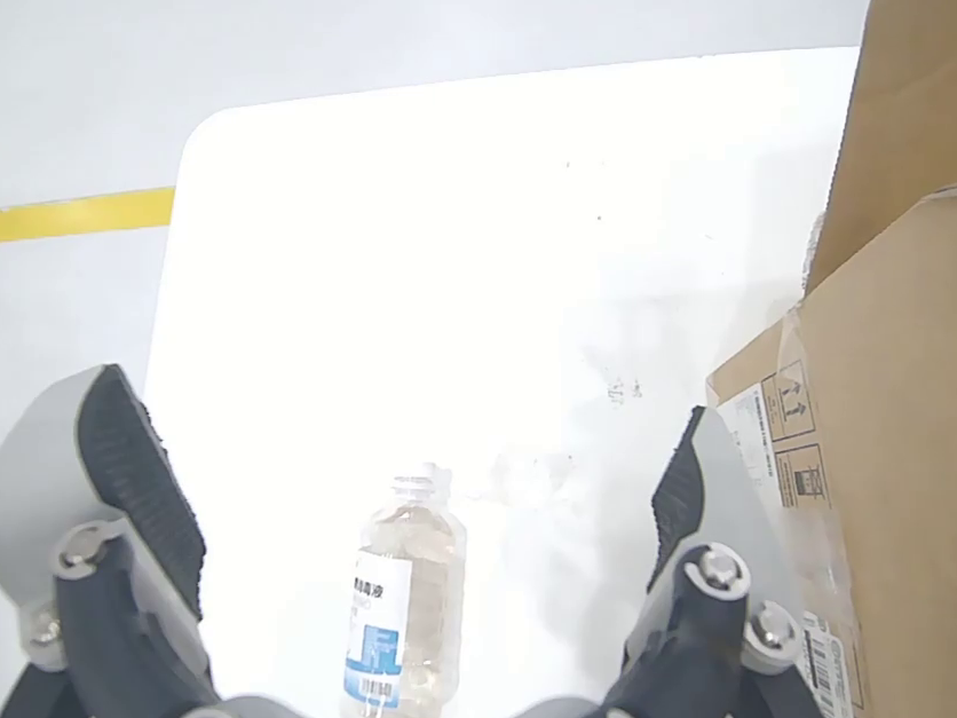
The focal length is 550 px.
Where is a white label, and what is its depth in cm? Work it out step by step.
Pixel: (384, 580)
Edges: (370, 704), (384, 557)
Size in pixels = √((384 − 370)² + (704 − 557)²) = 148 px
True size ≈ 9.0 cm
Distance = focal length × true size ÷ size in pixels = 550 × 9.0 ÷ 148 = 33.4 cm
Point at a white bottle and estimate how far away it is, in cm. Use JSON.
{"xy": [404, 633], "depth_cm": 34.4}
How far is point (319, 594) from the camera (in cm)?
42.2
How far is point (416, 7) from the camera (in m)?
1.25
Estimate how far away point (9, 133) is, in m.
1.46
